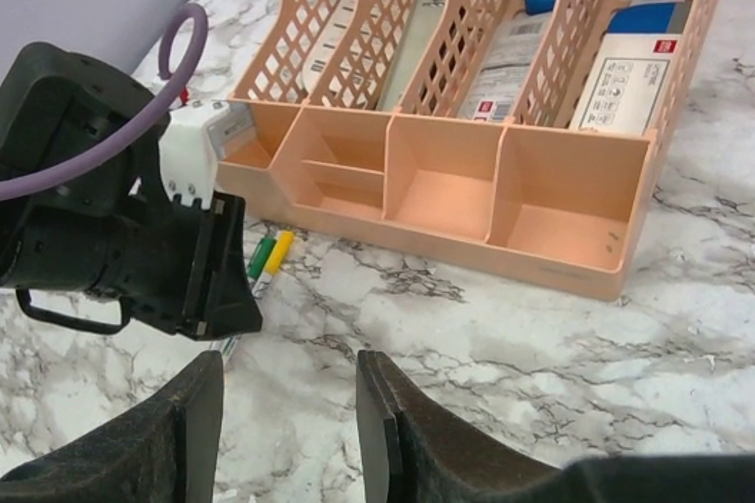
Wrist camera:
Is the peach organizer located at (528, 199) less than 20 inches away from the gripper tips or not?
yes
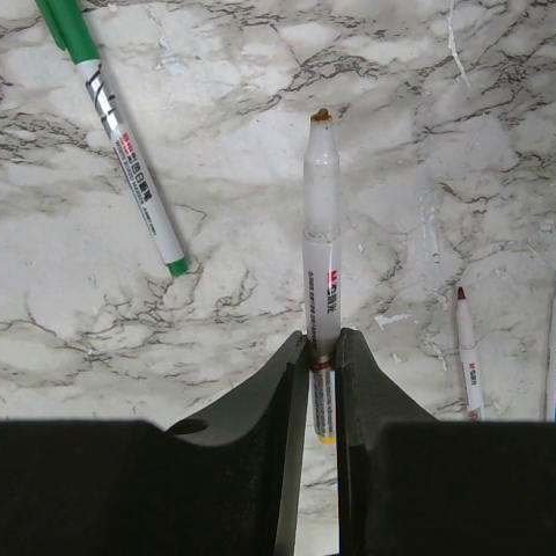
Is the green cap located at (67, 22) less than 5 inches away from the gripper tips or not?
no
